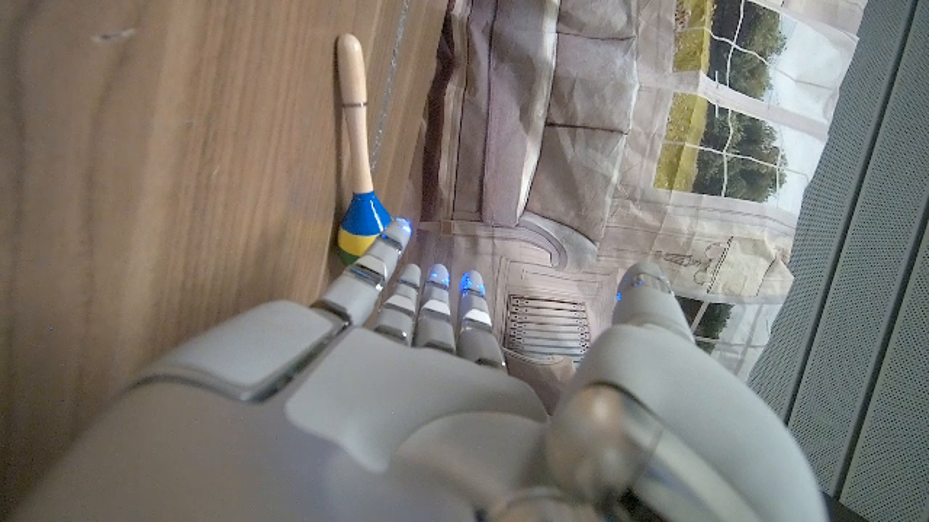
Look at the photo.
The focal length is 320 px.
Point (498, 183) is 6 inches above the table.
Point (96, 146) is 0 inches above the table.
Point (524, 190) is 9 inches above the table.
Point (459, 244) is 5 inches above the table.
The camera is 4 inches above the table.
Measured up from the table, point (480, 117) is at 4 inches.
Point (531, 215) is 10 inches above the table.
